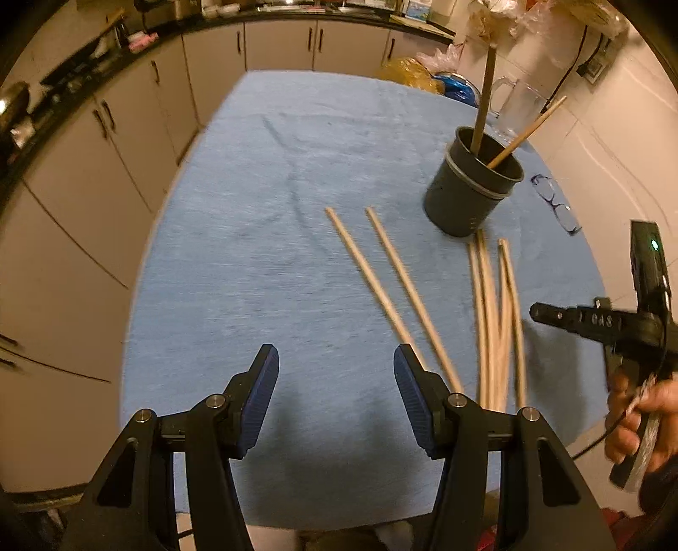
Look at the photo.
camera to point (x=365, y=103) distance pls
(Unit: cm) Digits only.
37.6

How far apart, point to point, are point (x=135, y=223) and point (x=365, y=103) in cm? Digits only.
103.6

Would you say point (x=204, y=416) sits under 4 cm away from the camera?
no

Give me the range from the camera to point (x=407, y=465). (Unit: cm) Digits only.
16.3

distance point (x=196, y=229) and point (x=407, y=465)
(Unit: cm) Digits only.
28.3

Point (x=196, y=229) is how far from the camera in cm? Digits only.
22.7

